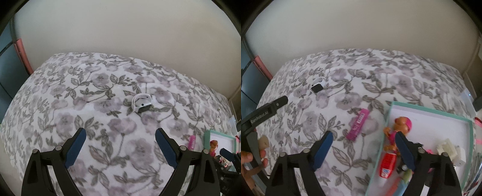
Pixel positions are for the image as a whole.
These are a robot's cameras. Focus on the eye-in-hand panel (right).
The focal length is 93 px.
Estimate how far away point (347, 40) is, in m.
0.38
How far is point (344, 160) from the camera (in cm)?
18.1
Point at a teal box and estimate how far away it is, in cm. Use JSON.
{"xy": [429, 112], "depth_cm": 18.5}
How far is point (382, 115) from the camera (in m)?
0.22
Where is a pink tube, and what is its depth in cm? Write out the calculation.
Location: (359, 124)
Edges: (349, 140), (367, 109)
Apparent span = sqrt((367 - 349)**2 + (140 - 109)**2) = 36 px
Physical span ~ 8.3 cm
Distance from the camera = focal length * physical span / apparent span = 93 * 8.3 / 36 = 21.4 cm
